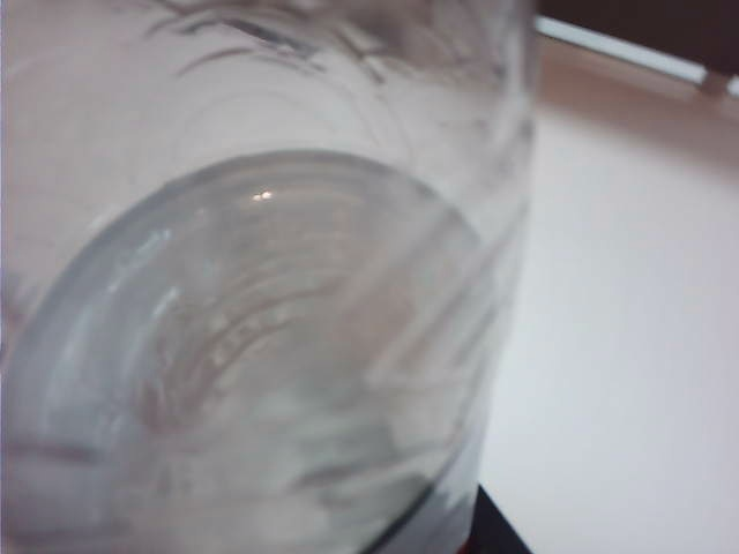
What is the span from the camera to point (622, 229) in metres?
0.366

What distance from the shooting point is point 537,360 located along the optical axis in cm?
30.7

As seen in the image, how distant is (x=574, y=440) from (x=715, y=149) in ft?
0.928

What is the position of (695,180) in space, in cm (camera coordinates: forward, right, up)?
(39.6, 24.0, 7.1)

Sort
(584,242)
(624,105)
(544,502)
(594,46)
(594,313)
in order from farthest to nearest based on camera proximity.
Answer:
1. (594,46)
2. (624,105)
3. (584,242)
4. (594,313)
5. (544,502)

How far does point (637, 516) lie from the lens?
262 millimetres

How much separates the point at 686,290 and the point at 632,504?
14.7 centimetres

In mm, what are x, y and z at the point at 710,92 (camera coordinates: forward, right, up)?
(457, 291, 159)

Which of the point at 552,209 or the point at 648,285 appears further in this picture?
the point at 552,209

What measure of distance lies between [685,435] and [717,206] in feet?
0.610

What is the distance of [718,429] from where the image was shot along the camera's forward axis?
0.288 meters

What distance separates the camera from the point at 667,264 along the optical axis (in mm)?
350

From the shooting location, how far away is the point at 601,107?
0.441m

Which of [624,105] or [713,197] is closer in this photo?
[713,197]

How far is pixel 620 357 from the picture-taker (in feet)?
1.019

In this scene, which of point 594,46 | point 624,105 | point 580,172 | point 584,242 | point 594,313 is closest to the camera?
point 594,313

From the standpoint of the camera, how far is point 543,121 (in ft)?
1.404

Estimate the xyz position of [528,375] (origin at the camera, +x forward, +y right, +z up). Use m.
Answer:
(0.301, 0.087, -0.057)

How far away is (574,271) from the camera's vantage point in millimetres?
344

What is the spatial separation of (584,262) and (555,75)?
204 mm

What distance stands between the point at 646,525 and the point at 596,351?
94 mm

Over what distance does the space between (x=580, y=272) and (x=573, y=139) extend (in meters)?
0.132

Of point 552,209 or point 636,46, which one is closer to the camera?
point 552,209
